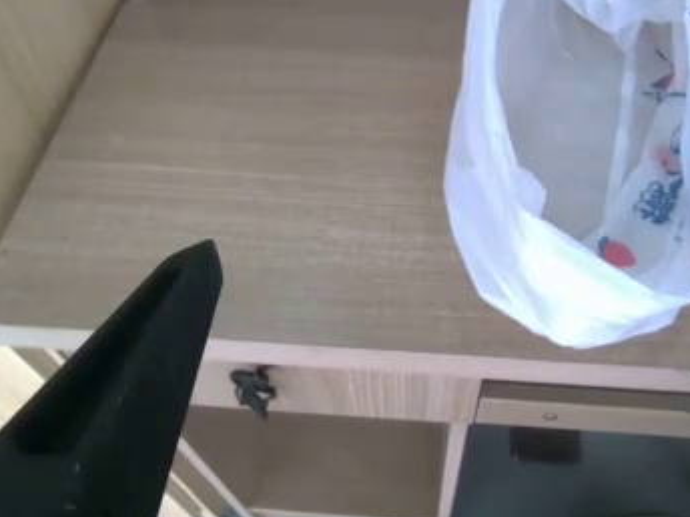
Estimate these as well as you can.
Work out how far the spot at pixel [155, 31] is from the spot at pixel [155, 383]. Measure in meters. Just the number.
0.536
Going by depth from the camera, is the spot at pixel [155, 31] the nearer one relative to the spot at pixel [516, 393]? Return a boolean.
False
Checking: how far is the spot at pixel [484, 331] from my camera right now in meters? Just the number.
0.394
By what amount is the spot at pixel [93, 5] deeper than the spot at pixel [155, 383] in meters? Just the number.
0.469
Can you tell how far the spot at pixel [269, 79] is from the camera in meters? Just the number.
0.537
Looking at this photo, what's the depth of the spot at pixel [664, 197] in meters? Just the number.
0.439
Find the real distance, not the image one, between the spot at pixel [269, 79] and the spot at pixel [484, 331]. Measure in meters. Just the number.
0.273
